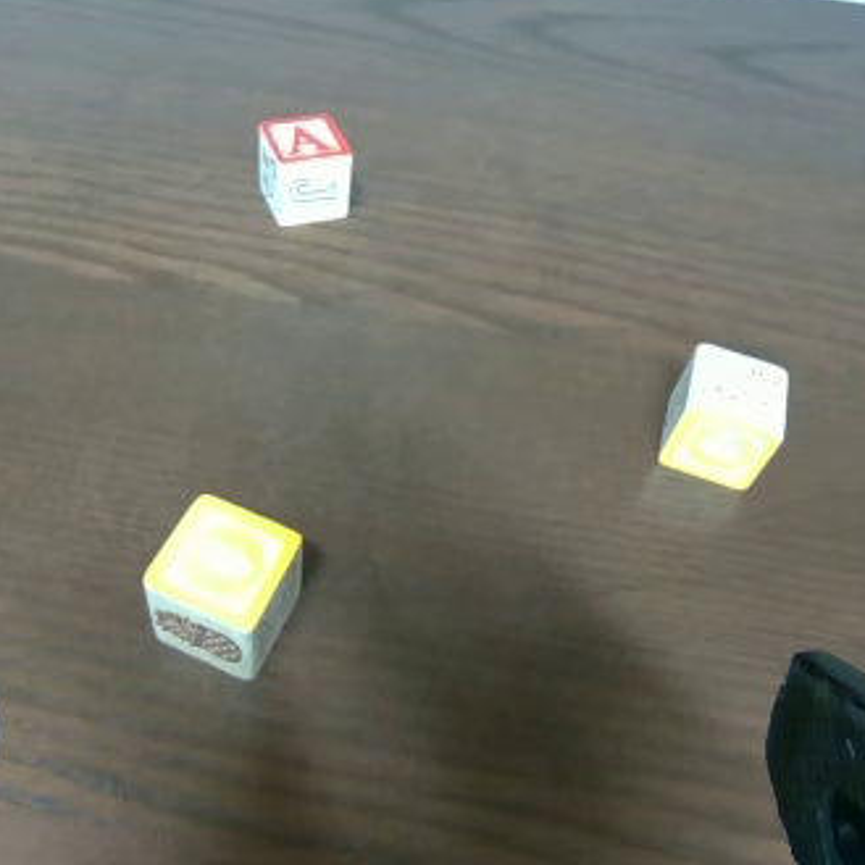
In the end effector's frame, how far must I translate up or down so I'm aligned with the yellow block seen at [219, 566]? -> 5.7 cm down
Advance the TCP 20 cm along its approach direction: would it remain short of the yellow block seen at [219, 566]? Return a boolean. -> false
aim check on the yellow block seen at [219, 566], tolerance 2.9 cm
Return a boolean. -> false
